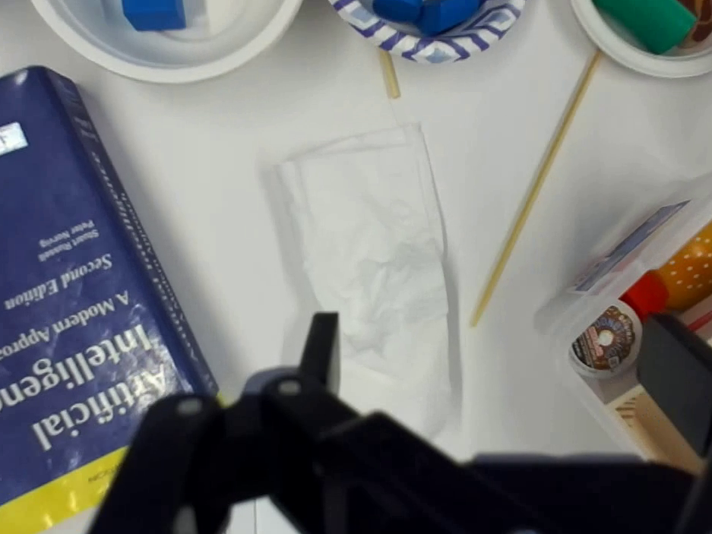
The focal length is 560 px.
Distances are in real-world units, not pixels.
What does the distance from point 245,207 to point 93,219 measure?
91 millimetres

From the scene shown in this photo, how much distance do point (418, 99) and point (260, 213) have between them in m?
0.132

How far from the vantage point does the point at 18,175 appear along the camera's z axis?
32.5cm

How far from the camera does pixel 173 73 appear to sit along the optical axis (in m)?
0.310

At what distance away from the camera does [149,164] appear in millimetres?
374

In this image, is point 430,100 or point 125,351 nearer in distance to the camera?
point 125,351

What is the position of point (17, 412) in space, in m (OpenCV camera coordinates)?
(-0.194, 0.084, 0.331)

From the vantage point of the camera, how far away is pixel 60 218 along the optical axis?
328 mm

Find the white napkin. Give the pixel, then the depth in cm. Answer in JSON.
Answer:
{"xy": [381, 276], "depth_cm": 38.5}

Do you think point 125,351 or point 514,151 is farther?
point 514,151

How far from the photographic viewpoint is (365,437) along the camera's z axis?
88 mm

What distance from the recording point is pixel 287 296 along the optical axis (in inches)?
15.04

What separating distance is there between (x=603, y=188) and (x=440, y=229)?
12.3cm

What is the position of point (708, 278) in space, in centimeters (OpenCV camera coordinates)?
(24.4, 0.8, 37.4)

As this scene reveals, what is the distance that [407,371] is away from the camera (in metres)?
0.391

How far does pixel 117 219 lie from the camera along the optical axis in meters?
0.334

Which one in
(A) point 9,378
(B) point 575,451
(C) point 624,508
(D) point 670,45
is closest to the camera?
(C) point 624,508

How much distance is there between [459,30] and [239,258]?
20.5 cm
